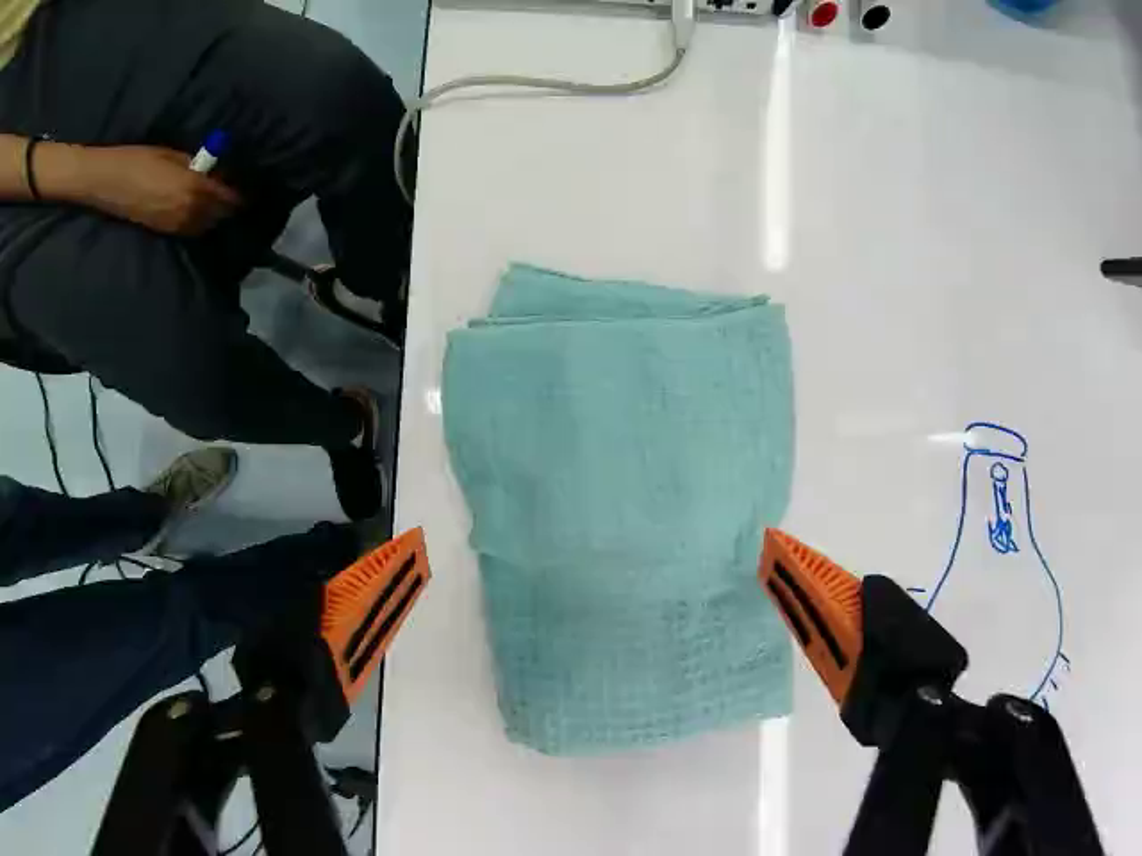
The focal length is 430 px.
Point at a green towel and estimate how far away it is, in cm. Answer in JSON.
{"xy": [620, 411], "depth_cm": 22.7}
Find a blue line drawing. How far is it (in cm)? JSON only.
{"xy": [1001, 526], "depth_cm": 25.1}
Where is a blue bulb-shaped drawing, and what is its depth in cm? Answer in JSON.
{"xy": [996, 596], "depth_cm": 24.5}
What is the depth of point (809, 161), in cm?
26.4
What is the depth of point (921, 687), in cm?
10.4
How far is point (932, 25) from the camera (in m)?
0.278
